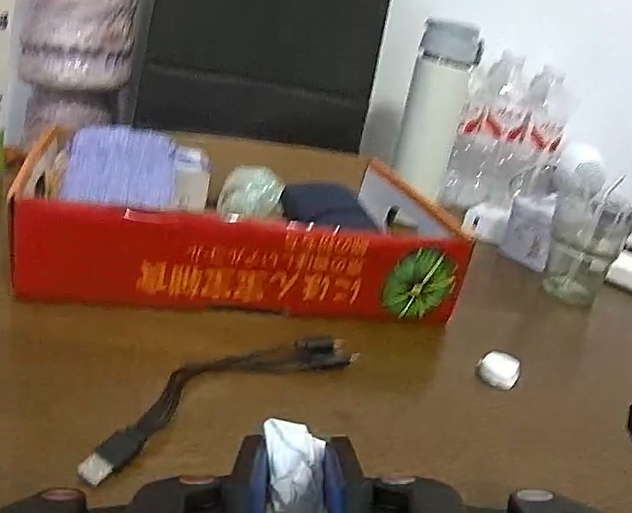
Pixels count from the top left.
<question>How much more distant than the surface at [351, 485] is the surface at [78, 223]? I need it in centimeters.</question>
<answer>roughly 25.9 centimetres</answer>
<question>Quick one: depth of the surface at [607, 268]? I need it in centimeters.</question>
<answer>roughly 57.1 centimetres</answer>
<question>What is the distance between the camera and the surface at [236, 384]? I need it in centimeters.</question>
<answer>roughly 34.4 centimetres</answer>
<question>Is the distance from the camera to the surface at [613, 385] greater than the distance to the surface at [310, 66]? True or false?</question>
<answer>false</answer>
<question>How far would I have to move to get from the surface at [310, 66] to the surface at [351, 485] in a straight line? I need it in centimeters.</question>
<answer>roughly 59.9 centimetres</answer>
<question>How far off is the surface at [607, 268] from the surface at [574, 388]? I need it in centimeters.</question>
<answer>roughly 20.0 centimetres</answer>
